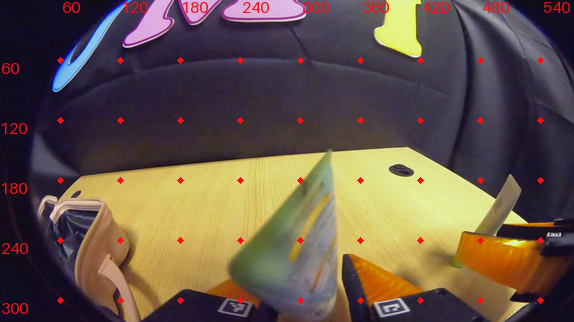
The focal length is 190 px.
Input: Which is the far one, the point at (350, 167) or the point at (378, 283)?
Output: point at (350, 167)
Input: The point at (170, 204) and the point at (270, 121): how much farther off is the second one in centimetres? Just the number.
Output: 10.4
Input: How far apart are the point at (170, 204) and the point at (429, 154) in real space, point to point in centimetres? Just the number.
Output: 69.5
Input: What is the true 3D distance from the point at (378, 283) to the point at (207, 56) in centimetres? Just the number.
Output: 40.6
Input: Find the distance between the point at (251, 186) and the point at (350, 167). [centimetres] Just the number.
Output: 19.6
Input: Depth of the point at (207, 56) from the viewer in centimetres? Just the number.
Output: 27.3
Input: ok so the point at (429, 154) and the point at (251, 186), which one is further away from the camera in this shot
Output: point at (429, 154)
